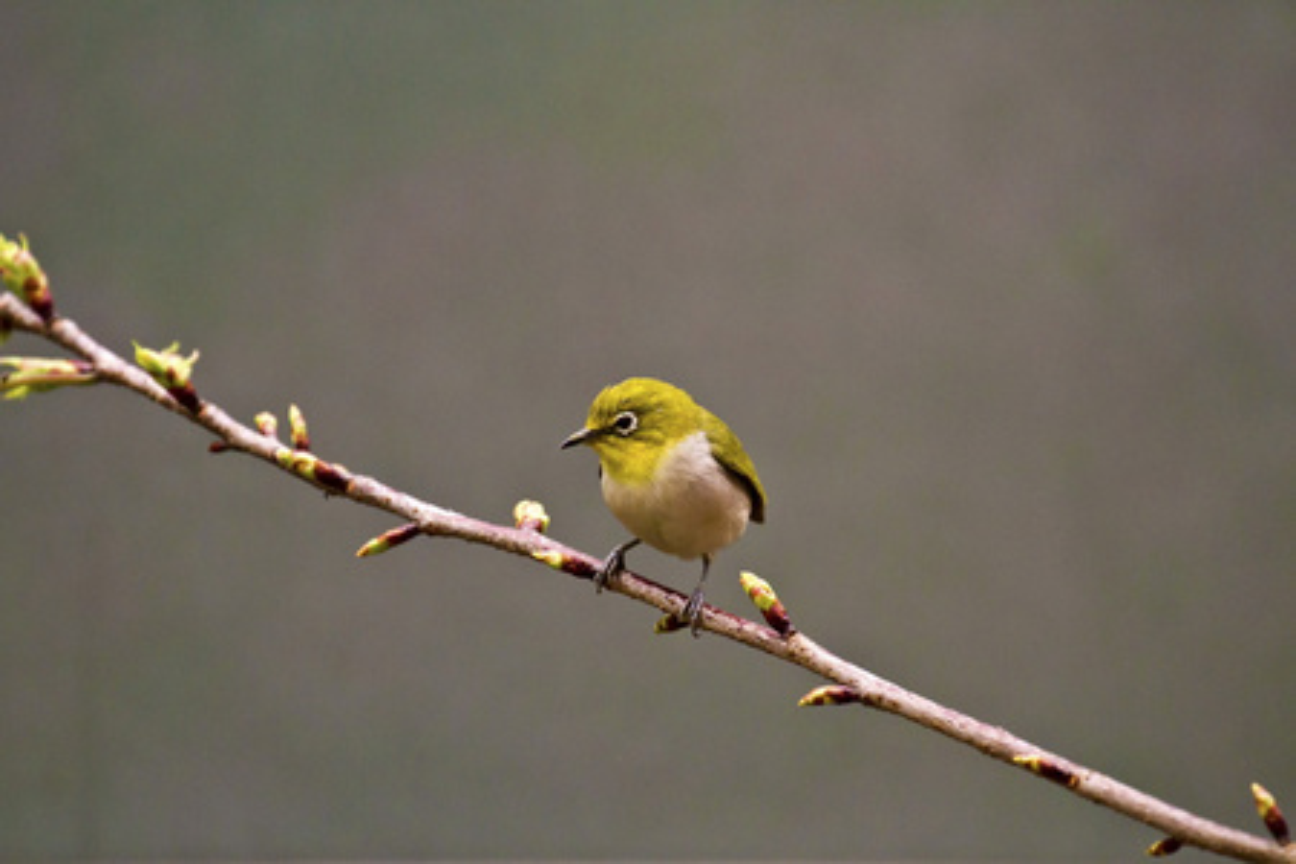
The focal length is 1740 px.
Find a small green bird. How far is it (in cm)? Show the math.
Location: (669, 476)
Edges: (620, 384), (701, 617)
Size in pixels = √((701 − 620)² + (617 − 384)²) = 247 px
True size ≈ 7.2 cm
Distance = focal length × true size ÷ size in pixels = 1740 × 7.2 ÷ 247 = 50.7 cm
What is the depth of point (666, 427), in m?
0.510
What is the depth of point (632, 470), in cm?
50.5
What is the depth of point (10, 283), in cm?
40.6
